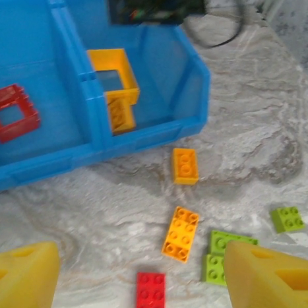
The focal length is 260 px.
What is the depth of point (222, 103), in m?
0.46
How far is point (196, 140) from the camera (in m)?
0.41
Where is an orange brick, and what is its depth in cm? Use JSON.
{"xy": [121, 113], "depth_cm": 38.5}
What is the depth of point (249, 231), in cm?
35.5
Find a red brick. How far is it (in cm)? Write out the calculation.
Location: (150, 293)
Edge pixels: (136, 293), (165, 294)
Size in pixels = sqrt((165 - 136)^2 + (294 - 293)^2) = 29 px
Actual size ≈ 3.2 cm
Distance from the camera = focal length * actual size / size in pixels = 260 * 3.2 / 29 = 28.7 cm
